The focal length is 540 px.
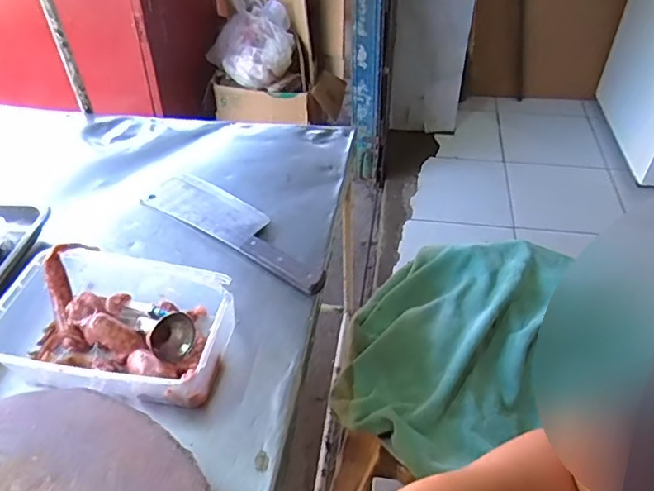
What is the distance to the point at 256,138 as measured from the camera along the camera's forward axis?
98.7cm

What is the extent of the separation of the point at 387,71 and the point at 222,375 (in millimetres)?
1252

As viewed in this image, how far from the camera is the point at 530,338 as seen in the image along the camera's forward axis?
73.3 cm

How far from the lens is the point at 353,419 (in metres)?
0.720

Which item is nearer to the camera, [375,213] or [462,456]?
[462,456]

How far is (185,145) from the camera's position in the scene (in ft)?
3.199

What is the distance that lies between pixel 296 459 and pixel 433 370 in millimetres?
665

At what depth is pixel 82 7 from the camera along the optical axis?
148.6 cm

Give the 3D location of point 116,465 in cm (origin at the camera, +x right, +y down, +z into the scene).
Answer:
(-17.6, 18.5, 46.9)

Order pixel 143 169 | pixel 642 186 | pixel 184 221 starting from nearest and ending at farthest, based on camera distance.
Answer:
pixel 184 221 < pixel 143 169 < pixel 642 186

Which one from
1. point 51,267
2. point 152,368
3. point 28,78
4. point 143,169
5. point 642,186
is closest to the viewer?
point 152,368

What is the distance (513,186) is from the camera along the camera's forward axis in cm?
192.2

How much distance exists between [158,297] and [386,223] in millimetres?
1176

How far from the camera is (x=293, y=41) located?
68.99 inches

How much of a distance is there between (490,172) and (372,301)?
1.261 m

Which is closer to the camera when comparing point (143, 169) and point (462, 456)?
point (462, 456)

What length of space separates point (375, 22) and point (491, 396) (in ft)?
3.811

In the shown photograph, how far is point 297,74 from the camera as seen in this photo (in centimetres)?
180.6

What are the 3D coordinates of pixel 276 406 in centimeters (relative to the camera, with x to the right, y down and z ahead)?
(-5.5, 17.5, 59.8)

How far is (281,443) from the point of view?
0.573m

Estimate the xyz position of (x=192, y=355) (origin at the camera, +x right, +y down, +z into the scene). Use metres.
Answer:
(-0.154, 0.126, 0.632)

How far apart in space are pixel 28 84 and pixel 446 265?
1.430m

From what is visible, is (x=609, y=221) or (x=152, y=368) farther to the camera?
(x=609, y=221)
